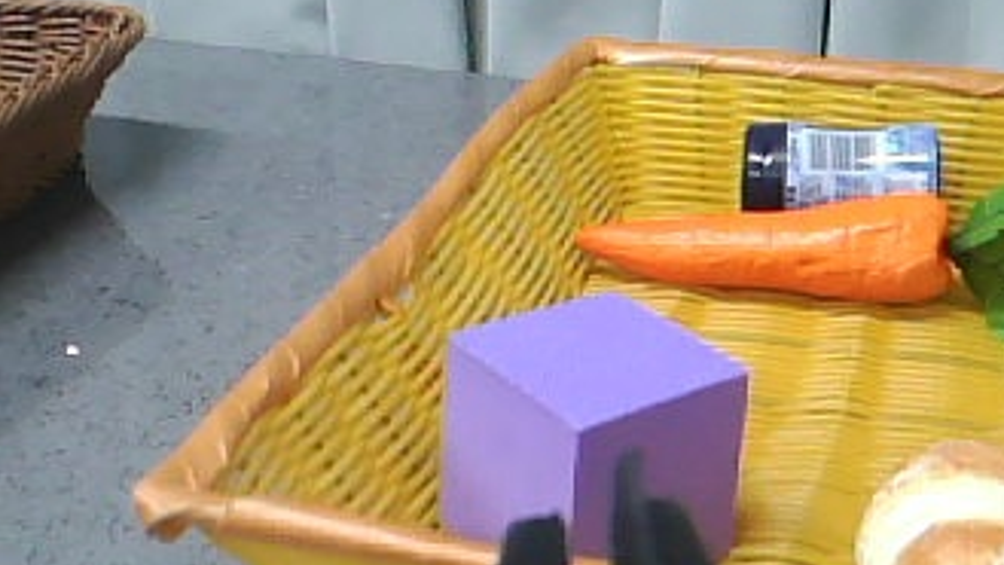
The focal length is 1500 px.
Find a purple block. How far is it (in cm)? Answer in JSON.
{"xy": [572, 386], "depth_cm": 38.4}
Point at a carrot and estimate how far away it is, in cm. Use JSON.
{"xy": [849, 248], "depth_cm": 55.4}
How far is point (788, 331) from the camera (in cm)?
55.7
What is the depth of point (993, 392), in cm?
52.0
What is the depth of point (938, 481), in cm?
37.5
